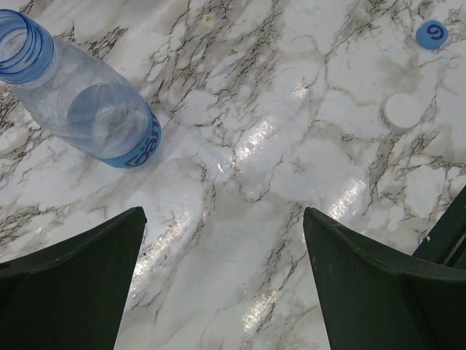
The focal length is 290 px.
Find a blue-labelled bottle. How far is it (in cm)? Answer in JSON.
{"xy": [71, 92], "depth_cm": 15.5}
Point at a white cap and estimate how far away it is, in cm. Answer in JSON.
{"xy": [402, 109], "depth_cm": 29.3}
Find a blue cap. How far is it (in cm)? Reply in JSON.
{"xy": [432, 33], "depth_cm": 31.3}
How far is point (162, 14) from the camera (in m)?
0.31
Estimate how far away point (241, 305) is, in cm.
26.3
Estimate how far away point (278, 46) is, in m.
0.31
